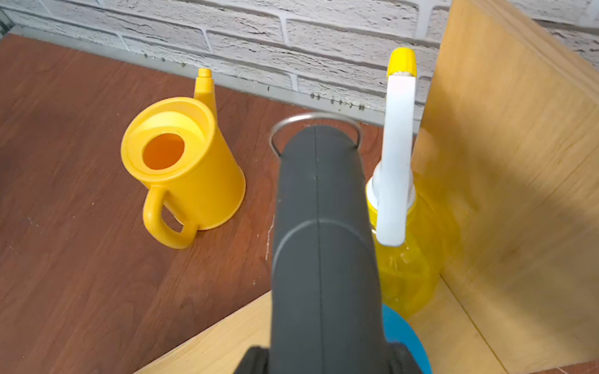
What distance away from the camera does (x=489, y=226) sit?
21.4cm

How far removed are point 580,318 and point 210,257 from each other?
0.366 m

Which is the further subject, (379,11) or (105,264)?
(105,264)

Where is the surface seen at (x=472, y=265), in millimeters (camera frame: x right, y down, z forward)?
(125, 52, 256)

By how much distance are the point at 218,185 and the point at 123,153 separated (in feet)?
0.318

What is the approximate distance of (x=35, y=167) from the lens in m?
0.545

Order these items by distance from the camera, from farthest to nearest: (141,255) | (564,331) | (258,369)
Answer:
(141,255)
(564,331)
(258,369)

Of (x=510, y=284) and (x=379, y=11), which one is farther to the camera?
(x=379, y=11)

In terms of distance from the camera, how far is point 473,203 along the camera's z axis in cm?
22.0

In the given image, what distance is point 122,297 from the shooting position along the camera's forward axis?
43.9 cm

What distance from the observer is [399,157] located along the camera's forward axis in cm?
17.0

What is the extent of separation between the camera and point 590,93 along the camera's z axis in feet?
0.389

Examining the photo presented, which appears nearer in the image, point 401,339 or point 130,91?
point 401,339

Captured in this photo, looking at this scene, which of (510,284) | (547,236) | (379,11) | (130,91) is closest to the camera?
(547,236)

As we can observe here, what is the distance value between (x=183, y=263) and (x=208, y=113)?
172 millimetres

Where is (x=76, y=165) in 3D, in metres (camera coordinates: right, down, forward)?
(-0.308, -0.031, 0.536)

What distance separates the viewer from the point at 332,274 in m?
0.088

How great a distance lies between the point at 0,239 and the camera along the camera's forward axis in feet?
1.629

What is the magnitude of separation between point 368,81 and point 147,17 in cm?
35.1

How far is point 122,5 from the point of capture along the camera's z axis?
22.20 inches

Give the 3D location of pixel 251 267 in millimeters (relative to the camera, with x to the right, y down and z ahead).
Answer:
(-53, 85, 434)

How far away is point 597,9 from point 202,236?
46.8cm

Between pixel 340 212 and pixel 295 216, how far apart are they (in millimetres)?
12
